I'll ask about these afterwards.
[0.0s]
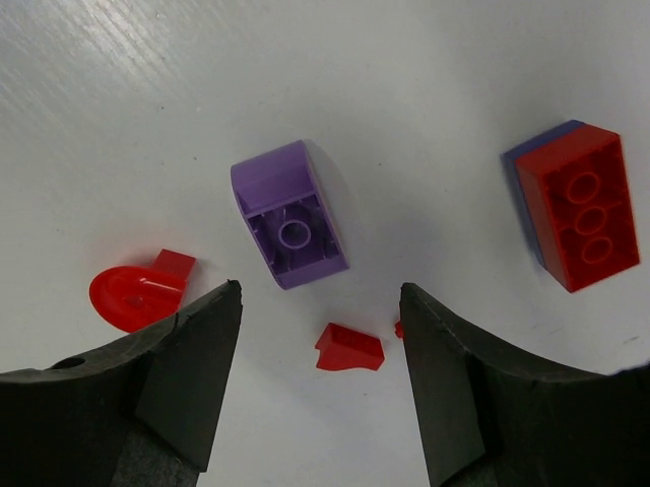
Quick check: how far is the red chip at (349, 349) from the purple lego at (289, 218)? The real-world distance between the red chip at (349, 349) and the purple lego at (289, 218) is approximately 8.4 centimetres.
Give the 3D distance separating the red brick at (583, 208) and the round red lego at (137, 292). The direct distance between the red brick at (583, 208) and the round red lego at (137, 292) works out to 19.3 centimetres.
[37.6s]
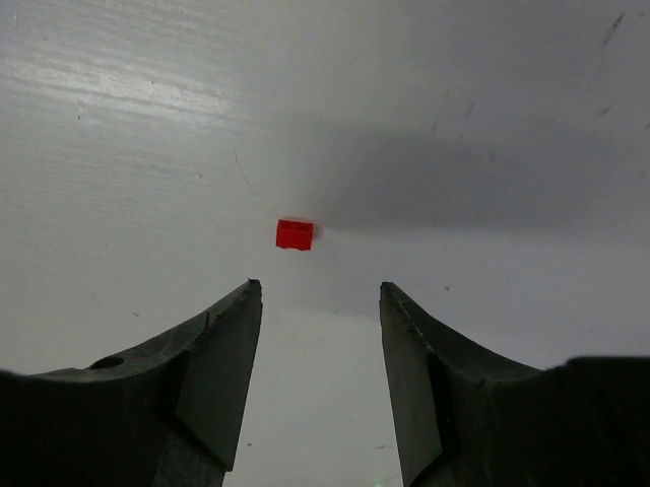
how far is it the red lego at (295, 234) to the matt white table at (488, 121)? The direct distance between the red lego at (295, 234) and the matt white table at (488, 121) works out to 9.0 centimetres.
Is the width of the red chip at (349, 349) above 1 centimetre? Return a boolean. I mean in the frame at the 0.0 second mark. True
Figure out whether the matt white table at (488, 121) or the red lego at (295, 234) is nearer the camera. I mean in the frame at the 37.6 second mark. Between the red lego at (295, 234) and the matt white table at (488, 121), the one that comes first in depth is the matt white table.
